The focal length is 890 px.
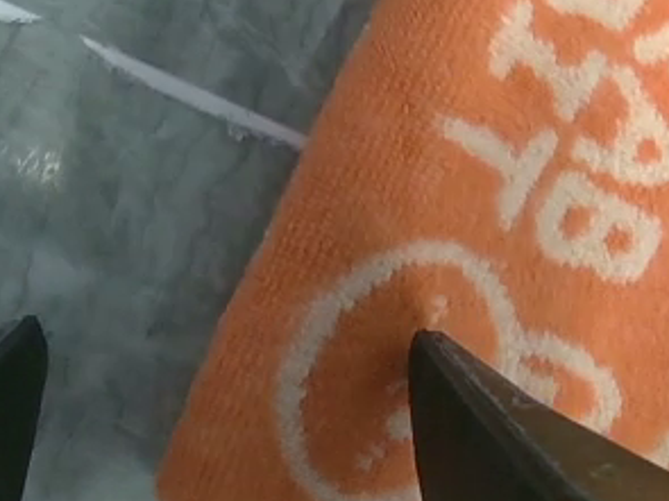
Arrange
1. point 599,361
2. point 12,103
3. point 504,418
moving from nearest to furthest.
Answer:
point 504,418, point 12,103, point 599,361

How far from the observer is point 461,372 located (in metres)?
0.125

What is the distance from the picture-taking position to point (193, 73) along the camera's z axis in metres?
0.149

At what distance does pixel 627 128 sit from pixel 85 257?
0.096 metres

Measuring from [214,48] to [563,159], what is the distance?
6.3 cm

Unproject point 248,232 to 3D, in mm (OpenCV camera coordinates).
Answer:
(-15, -3, 156)

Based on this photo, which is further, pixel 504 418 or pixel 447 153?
pixel 447 153

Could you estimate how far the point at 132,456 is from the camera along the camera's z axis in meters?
0.157

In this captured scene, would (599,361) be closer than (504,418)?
No

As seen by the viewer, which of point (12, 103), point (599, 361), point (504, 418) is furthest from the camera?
point (599, 361)

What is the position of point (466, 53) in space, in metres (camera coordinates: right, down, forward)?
(0.021, -0.031, 0.143)

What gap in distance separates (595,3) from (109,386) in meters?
0.105

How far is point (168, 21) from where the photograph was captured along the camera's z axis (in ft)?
0.483

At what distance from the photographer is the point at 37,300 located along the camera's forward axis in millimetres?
149

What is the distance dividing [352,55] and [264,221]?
32mm

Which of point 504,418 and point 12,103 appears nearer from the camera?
point 504,418

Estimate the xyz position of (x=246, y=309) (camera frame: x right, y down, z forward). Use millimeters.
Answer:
(-14, 9, 142)

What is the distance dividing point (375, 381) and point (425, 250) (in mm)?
23

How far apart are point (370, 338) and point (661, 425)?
62 millimetres

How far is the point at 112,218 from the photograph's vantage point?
150mm

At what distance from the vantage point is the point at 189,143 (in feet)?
0.496

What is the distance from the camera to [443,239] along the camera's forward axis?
149 millimetres

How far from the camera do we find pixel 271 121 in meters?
0.154
